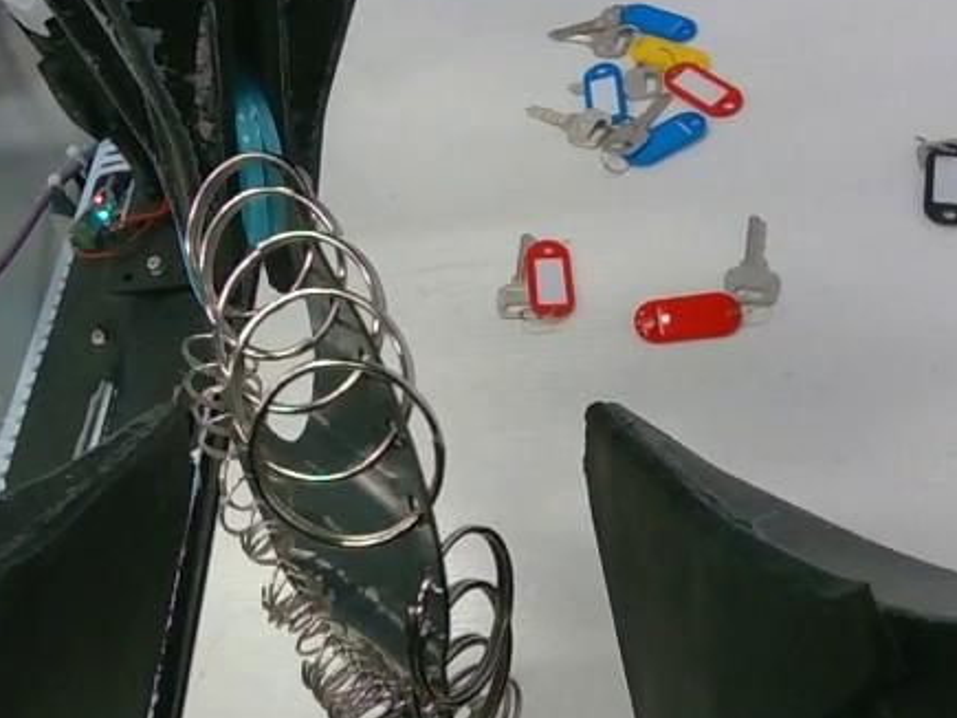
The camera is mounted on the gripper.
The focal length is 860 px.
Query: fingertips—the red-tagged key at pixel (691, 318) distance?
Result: 11.3 inches
